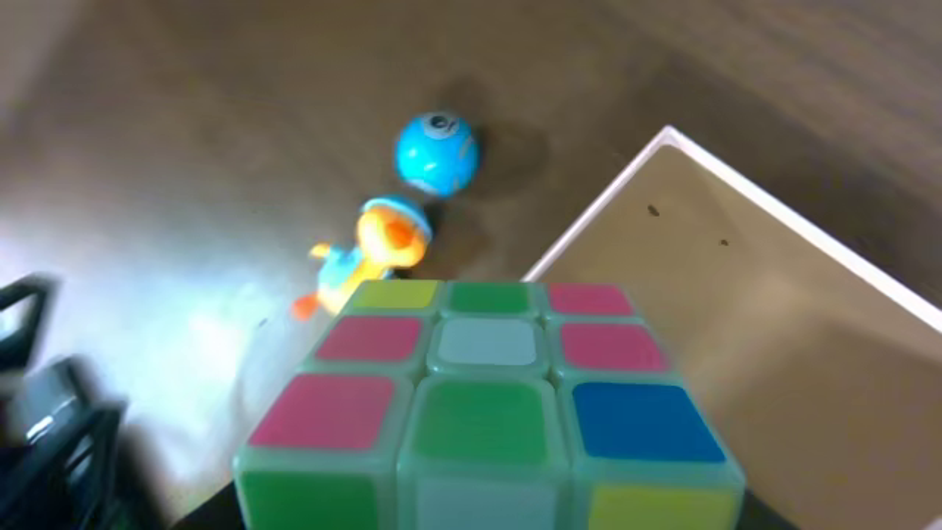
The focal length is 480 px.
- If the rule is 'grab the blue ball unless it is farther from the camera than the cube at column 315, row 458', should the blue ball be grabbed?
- no
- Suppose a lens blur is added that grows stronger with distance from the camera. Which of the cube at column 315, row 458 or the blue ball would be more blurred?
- the blue ball
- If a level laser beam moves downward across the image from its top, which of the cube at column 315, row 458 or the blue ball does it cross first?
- the blue ball
